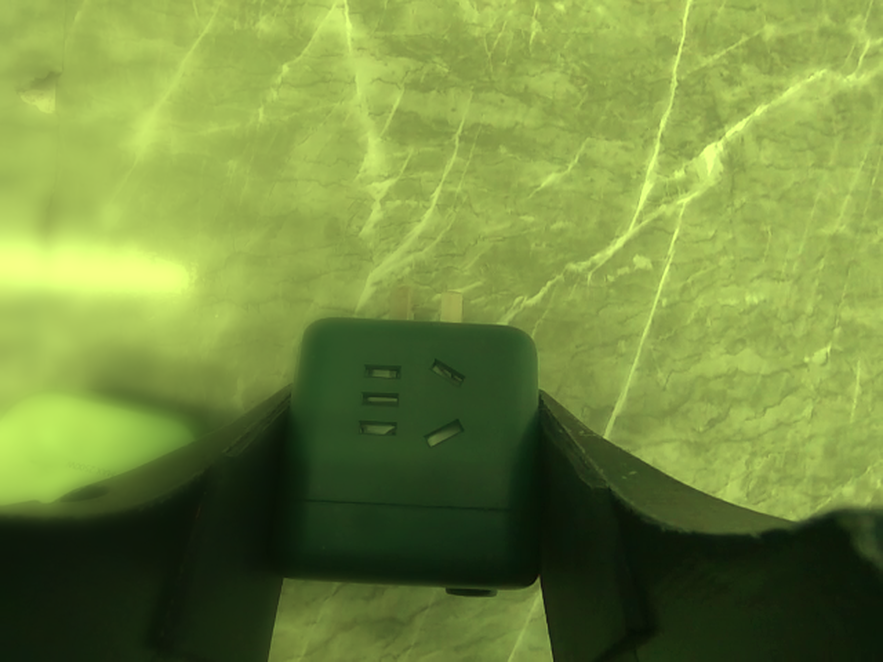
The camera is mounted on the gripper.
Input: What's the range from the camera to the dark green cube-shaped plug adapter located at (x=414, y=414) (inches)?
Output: 4.7
